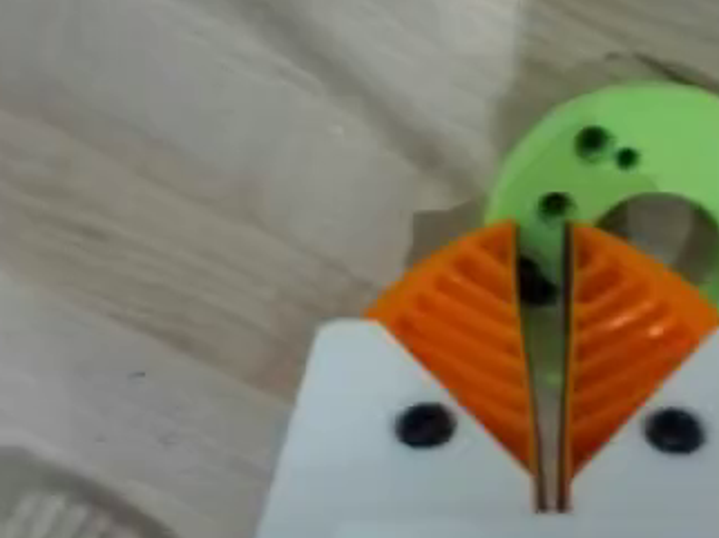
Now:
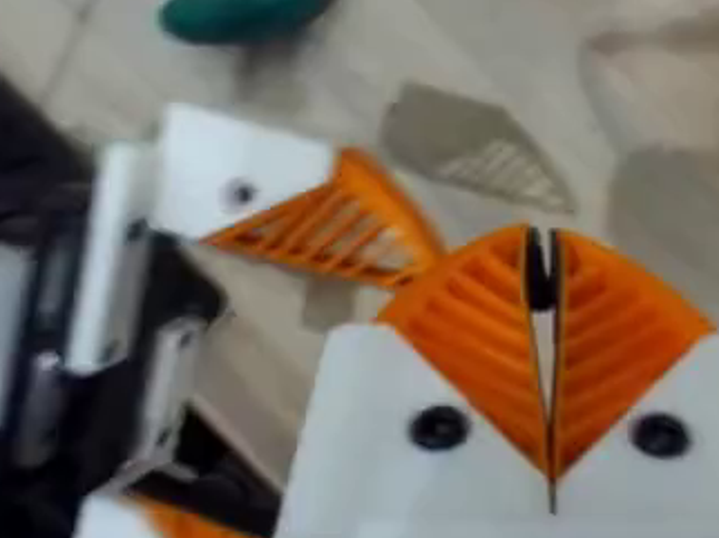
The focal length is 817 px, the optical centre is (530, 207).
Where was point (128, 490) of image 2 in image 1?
out of view
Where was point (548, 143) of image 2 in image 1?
[110, 479]
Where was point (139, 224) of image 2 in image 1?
out of view
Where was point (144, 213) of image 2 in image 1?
out of view
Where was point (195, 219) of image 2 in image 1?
out of view
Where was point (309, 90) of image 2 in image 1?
out of view
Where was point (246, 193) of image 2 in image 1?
out of view
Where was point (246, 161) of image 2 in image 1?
out of view
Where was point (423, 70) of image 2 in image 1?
out of view
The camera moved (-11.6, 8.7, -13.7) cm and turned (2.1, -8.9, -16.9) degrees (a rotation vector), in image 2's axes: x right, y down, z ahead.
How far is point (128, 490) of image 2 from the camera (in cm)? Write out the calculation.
In image 1: out of view, so can't triangulate
Estimated depth ≈ 27.0 cm
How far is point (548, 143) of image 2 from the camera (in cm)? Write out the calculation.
In image 1: (110, 479)
Lens distortion: small
Corrected for the turn = (110, 479) rotated by (-2.1, 8.9, 16.9) degrees = (195, 383)
Disparity in x = 195 − 548 = -353 px
Pixels from centre = 195 − 530 = -335 px
Depth = (focal length × move right − pixels from centre × move ahead) / disparity = (817 × (-11.6) − (-335) × (-13.7)) / (-353) = (-9477.2 − 4589.5) / (-353) = -14066.7 / (-353) = 39.8 cm
